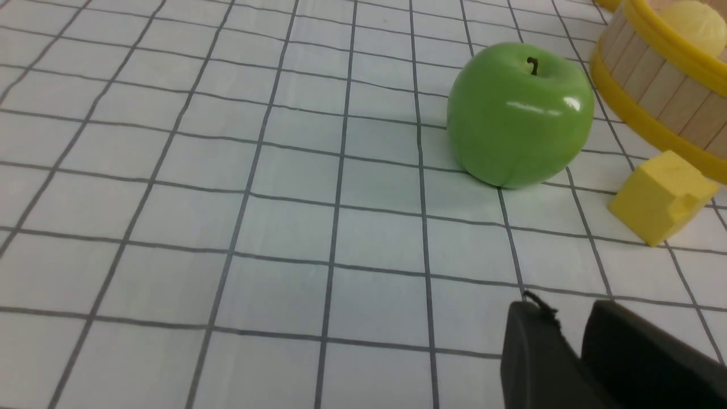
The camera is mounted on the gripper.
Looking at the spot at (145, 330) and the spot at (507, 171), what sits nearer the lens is the spot at (145, 330).
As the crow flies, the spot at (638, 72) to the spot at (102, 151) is thirty-five centimetres.
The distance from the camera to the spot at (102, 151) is twenty-eight centimetres.
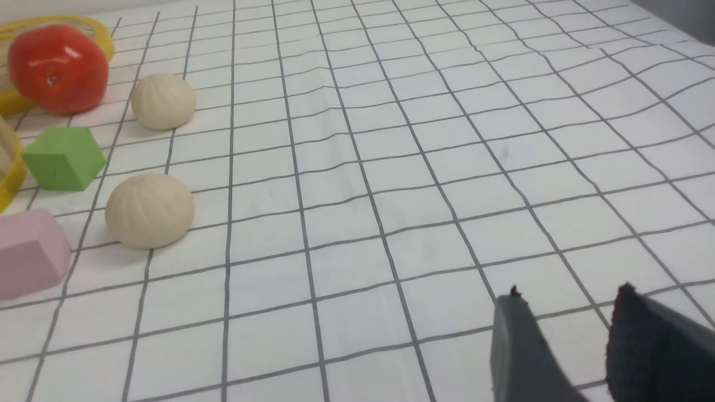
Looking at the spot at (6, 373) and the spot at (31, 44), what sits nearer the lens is the spot at (6, 373).
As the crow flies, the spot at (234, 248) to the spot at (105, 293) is eight centimetres.
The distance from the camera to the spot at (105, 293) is thirty centimetres.
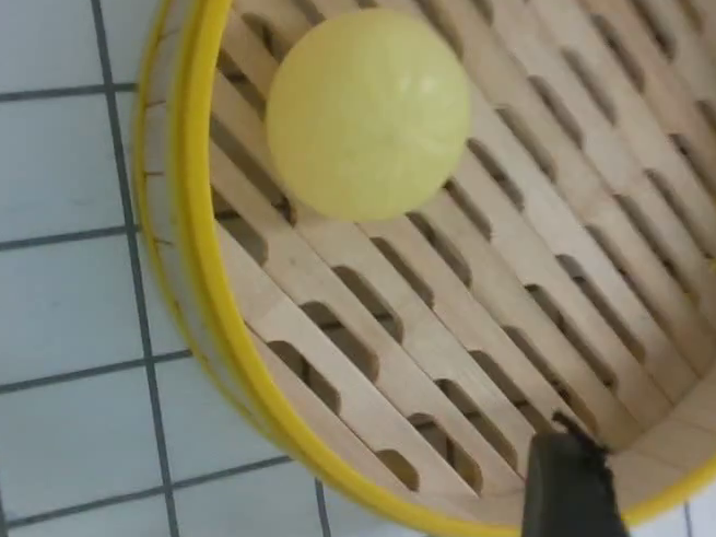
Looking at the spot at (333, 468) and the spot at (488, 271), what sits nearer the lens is the spot at (333, 468).
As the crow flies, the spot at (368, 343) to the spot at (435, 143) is seven centimetres.
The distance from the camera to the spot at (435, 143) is twenty-eight centimetres.
